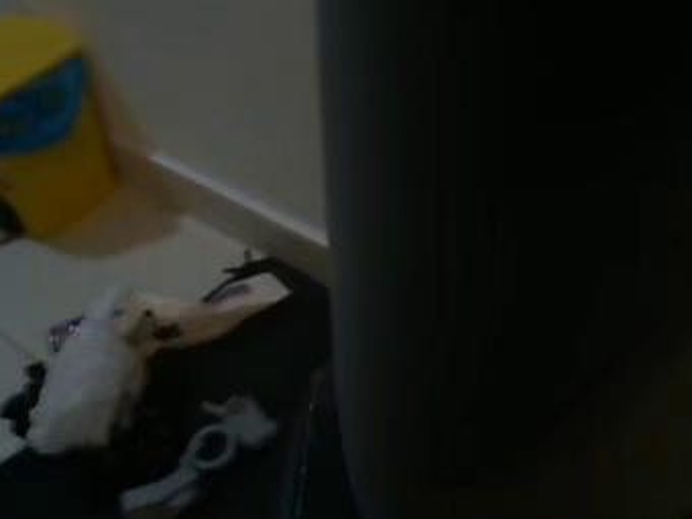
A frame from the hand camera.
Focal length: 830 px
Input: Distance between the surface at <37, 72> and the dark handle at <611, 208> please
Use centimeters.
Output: about 110.2 cm
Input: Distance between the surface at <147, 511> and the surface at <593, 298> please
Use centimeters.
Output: about 81.8 cm
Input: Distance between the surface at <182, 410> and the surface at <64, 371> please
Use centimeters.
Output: about 13.0 cm
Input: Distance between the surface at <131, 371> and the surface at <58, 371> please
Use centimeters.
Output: about 7.6 cm
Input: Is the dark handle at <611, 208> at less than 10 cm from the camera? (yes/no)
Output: yes
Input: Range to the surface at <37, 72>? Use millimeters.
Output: about 1051 mm
